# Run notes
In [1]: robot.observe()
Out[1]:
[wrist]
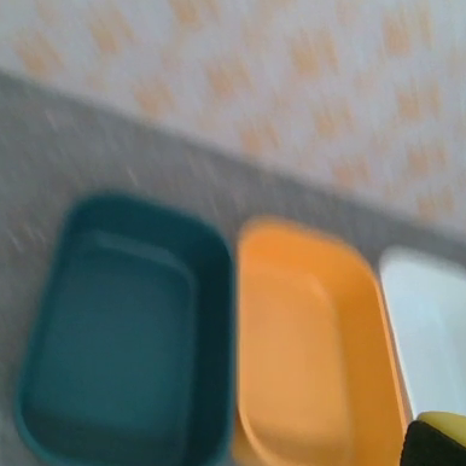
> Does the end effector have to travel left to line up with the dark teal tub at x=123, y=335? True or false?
true
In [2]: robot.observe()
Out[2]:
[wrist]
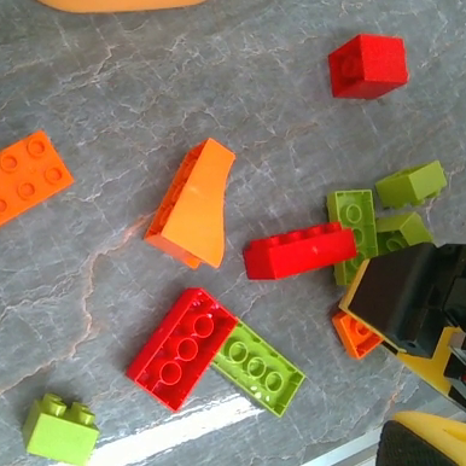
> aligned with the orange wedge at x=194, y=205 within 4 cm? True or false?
true
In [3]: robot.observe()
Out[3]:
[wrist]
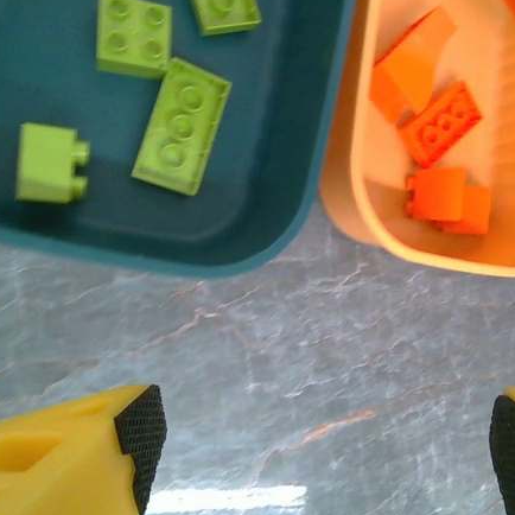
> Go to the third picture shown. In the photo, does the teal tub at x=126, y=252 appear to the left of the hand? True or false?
true
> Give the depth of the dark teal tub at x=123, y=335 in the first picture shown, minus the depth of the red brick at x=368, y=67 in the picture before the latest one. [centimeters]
12
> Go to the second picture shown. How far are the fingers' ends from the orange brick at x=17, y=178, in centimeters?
18
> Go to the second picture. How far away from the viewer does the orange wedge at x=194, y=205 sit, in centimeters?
26
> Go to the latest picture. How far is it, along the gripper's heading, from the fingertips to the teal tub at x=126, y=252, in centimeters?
9
